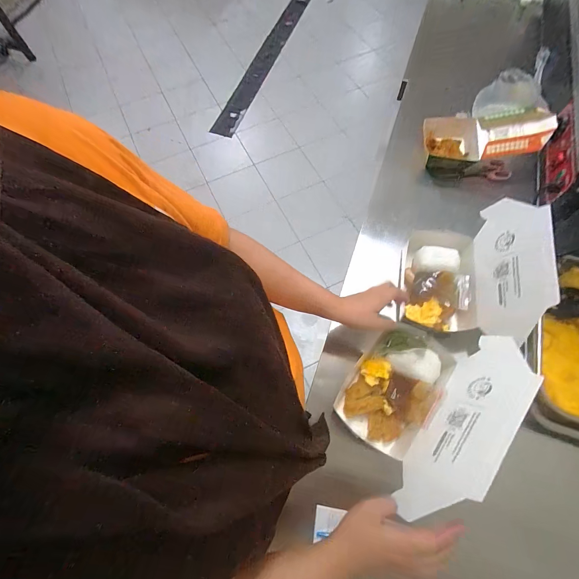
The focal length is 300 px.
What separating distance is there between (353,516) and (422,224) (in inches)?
28.11

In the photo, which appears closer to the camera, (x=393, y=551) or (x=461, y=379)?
(x=393, y=551)

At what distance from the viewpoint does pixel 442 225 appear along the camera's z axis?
80.0 centimetres

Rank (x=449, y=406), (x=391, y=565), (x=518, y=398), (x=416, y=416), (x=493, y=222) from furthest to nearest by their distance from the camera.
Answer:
(x=493, y=222) → (x=416, y=416) → (x=449, y=406) → (x=518, y=398) → (x=391, y=565)

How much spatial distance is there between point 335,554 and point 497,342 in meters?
0.360

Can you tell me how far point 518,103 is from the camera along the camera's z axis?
0.773 m

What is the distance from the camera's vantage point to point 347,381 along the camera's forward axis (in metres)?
0.524

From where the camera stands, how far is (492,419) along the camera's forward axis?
364 mm

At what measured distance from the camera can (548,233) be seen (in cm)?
45.6

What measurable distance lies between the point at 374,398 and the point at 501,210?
0.399 metres

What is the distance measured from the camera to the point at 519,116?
26.65 inches

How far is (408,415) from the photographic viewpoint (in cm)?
46.8

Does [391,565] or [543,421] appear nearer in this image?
[391,565]

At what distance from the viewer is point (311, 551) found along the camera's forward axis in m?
0.308

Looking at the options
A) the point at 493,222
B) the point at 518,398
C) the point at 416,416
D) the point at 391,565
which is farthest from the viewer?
the point at 493,222

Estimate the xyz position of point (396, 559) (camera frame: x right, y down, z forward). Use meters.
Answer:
(0.115, 0.288, 0.305)

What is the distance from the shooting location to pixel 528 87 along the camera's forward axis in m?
0.751

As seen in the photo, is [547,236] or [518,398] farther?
[547,236]

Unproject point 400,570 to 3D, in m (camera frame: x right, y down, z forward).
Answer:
(0.118, 0.298, 0.302)

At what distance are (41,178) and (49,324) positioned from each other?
11.1 cm

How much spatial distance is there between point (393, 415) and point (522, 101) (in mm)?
833

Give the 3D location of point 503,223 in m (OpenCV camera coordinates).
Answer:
(0.372, -0.111, 0.527)

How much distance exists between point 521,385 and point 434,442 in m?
0.130
